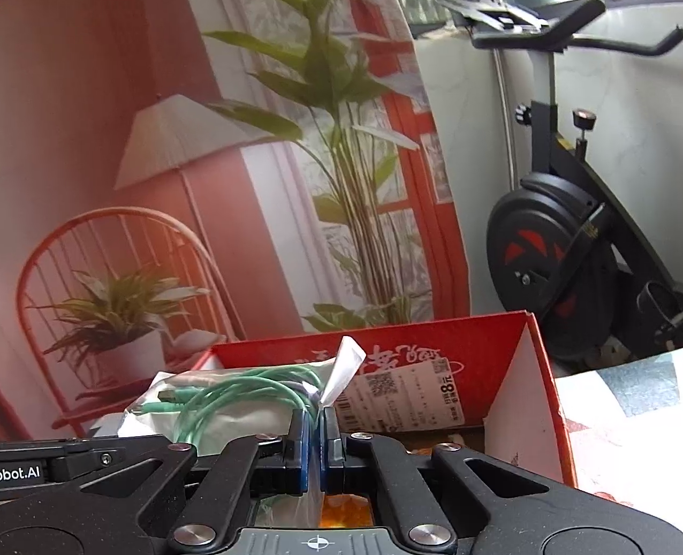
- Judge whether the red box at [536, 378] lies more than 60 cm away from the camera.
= No.
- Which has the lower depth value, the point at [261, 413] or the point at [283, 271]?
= point at [261, 413]
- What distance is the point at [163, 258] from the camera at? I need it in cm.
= 65.9
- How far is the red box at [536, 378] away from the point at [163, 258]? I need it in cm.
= 61.9
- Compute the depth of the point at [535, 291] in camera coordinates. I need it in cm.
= 99.0
